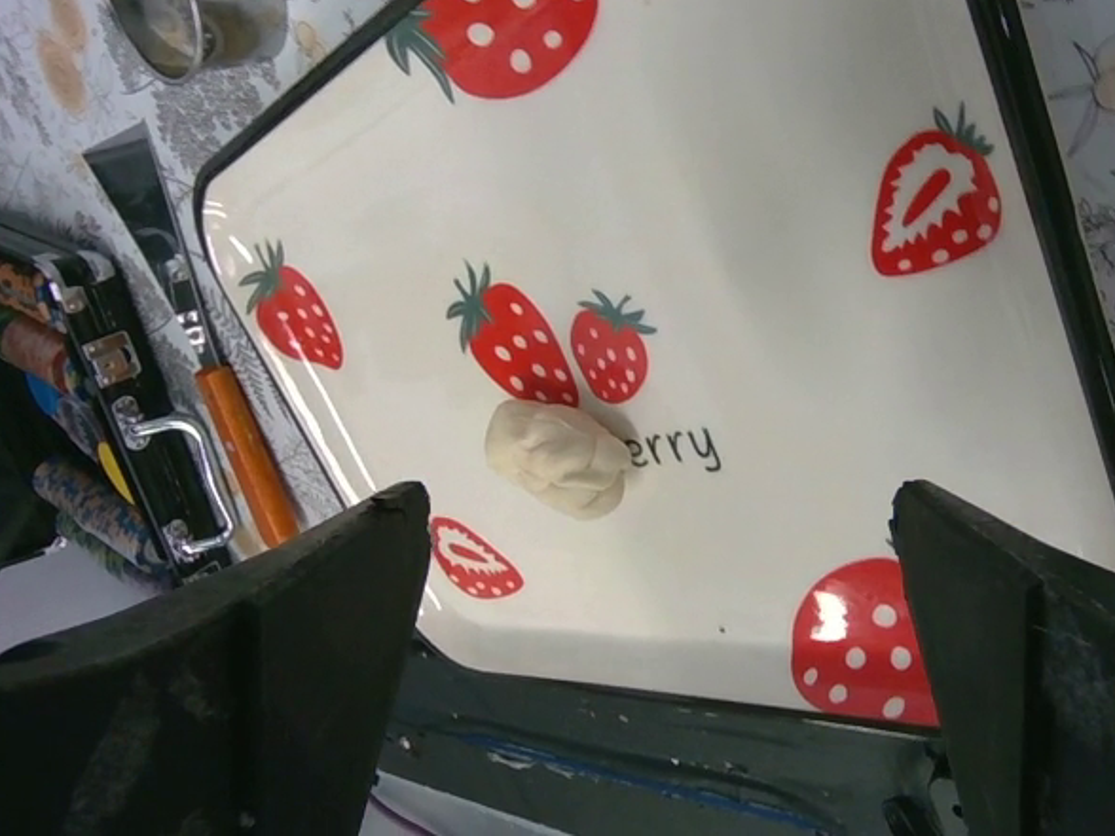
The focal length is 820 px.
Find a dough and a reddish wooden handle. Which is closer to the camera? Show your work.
Dough: pixel (554, 452), depth ≈ 27.8 cm
Reddish wooden handle: pixel (241, 438), depth ≈ 45.4 cm
Depths: 27.8 < 45.4
Closer to the camera: dough
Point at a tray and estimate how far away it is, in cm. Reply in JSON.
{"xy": [638, 196], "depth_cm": 24.0}
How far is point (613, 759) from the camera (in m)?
0.403
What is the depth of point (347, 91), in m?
0.287
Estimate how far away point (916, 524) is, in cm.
13.6
